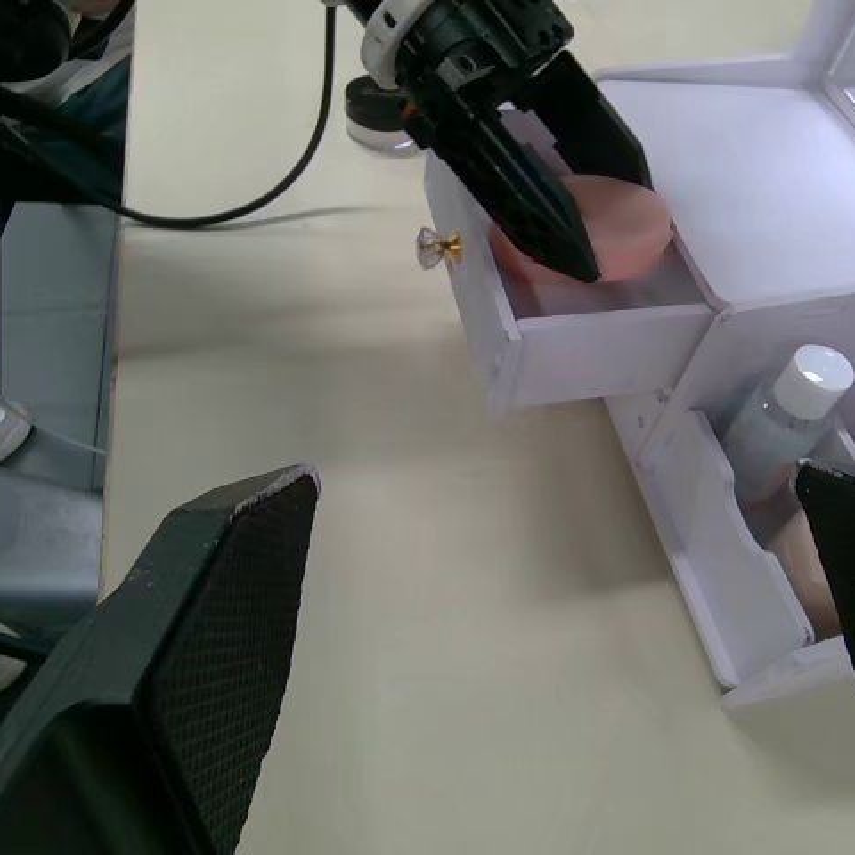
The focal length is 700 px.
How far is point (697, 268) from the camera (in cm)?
26.7
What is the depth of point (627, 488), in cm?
36.2
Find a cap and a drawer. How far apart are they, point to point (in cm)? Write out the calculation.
Cap: at (818, 374), depth ≈ 25.2 cm
Drawer: at (576, 342), depth ≈ 25.0 cm
Offset across the image ≈ 8.9 cm
Depth offset = 25.2 − 25.0 = 0.2 cm
Straight-line distance = √(offset across the image² + depth offset²) = √(8.9² + 0.2²) = 8.9 cm
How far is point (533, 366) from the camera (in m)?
0.254
